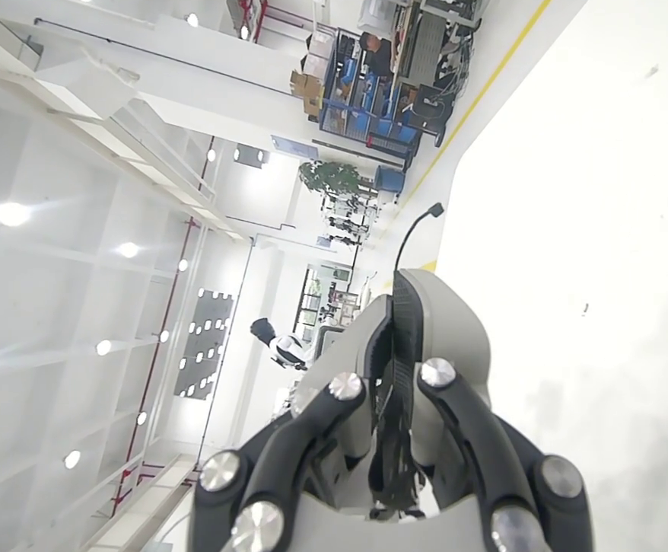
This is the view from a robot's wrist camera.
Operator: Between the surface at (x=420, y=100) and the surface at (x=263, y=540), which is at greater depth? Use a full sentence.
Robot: Between the surface at (x=420, y=100) and the surface at (x=263, y=540), the more distant from the lens is the surface at (x=420, y=100).
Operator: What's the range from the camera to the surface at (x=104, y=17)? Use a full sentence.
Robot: The range from the camera to the surface at (x=104, y=17) is 4.79 m.
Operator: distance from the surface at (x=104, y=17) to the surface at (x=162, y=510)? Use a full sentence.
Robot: The straight-line distance between the surface at (x=104, y=17) and the surface at (x=162, y=510) is 7.53 m.
